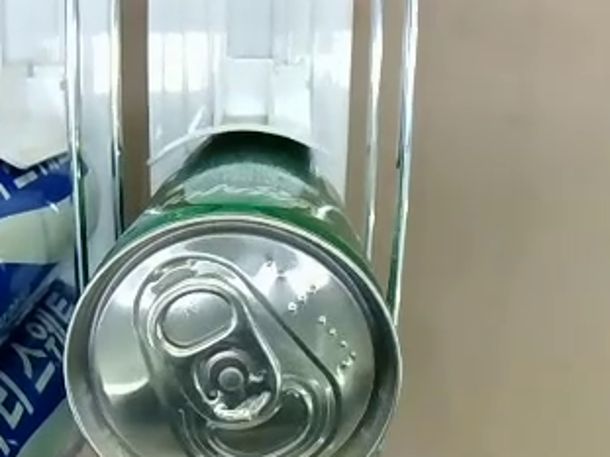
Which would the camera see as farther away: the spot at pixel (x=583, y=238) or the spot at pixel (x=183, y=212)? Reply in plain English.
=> the spot at pixel (x=583, y=238)
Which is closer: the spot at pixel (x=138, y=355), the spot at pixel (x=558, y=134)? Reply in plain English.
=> I'd say the spot at pixel (x=138, y=355).
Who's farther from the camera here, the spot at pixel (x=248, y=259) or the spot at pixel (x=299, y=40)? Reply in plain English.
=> The spot at pixel (x=299, y=40).
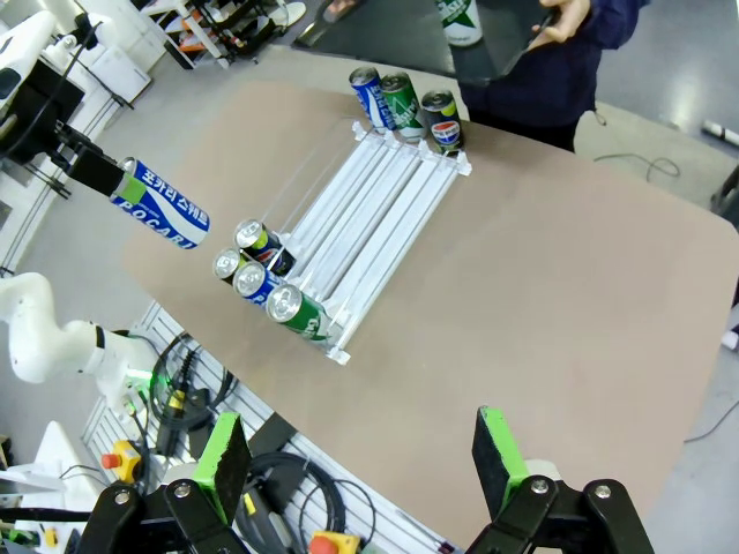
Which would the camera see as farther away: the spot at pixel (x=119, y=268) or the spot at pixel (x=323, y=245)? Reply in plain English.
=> the spot at pixel (x=119, y=268)
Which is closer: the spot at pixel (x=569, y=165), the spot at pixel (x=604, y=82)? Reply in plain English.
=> I'd say the spot at pixel (x=569, y=165).
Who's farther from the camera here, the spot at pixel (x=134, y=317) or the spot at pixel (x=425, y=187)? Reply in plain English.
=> The spot at pixel (x=134, y=317).
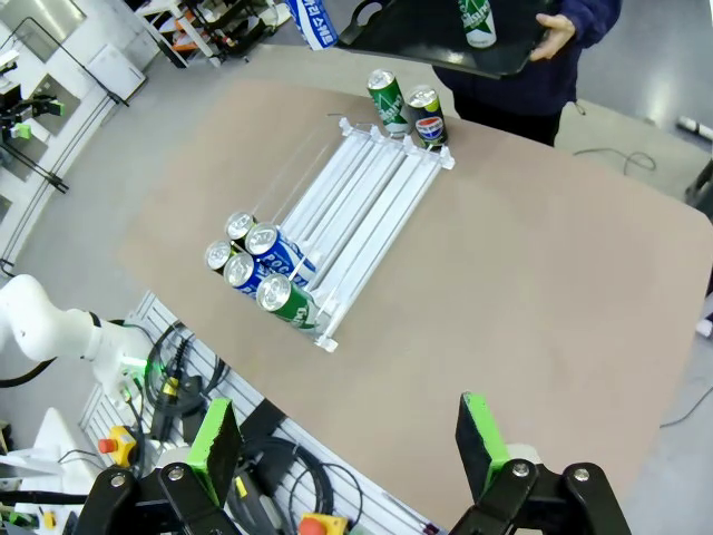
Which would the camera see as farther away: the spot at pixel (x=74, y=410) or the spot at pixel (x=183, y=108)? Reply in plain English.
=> the spot at pixel (x=183, y=108)
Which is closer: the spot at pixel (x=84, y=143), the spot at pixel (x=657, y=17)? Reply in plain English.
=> I'd say the spot at pixel (x=657, y=17).
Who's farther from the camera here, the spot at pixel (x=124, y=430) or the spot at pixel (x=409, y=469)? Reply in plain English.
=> The spot at pixel (x=124, y=430).
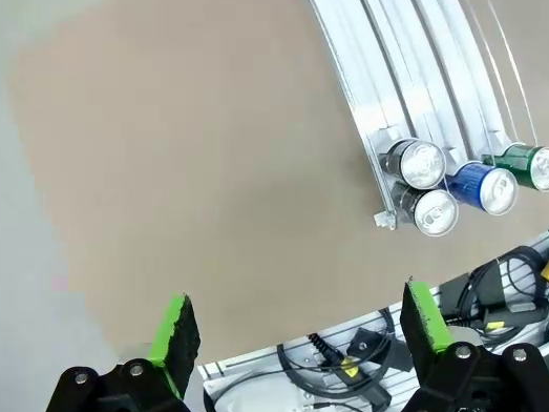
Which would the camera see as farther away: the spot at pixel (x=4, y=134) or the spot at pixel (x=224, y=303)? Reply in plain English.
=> the spot at pixel (x=4, y=134)
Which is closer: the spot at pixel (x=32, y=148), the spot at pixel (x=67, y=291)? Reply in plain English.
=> I'd say the spot at pixel (x=32, y=148).
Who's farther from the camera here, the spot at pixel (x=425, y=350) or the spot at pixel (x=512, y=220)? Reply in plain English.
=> The spot at pixel (x=512, y=220).
